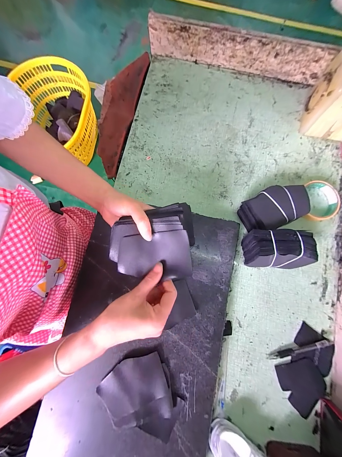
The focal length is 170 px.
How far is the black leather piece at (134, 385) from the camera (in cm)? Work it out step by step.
Endpoints: (96, 393), (165, 375)
Actual size ≈ 12.2 cm
Size in the image = sqrt((165 - 96)^2 + (393 - 375)^2) = 71 px
Depth = focal length * actual size / size in the image = 170 * 12.2 / 71 = 29.2 cm
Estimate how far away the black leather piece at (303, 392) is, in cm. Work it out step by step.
Endpoints: (276, 365), (307, 418)
Actual size ≈ 11.8 cm
Size in the image = sqrt((307 - 276)^2 + (418 - 365)^2) = 61 px
Depth = focal length * actual size / size in the image = 170 * 11.8 / 61 = 32.9 cm
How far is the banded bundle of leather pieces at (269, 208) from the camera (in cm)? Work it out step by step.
Endpoints: (242, 223), (307, 191)
Actual size ≈ 15.1 cm
Size in the image = sqrt((307 - 242)^2 + (223 - 191)^2) = 72 px
Depth = focal length * actual size / size in the image = 170 * 15.1 / 72 = 35.7 cm
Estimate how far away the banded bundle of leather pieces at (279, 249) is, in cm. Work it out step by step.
Endpoints: (241, 248), (316, 248)
Actual size ≈ 14.8 cm
Size in the image = 316 - 241 = 75 px
Depth = focal length * actual size / size in the image = 170 * 14.8 / 75 = 33.5 cm
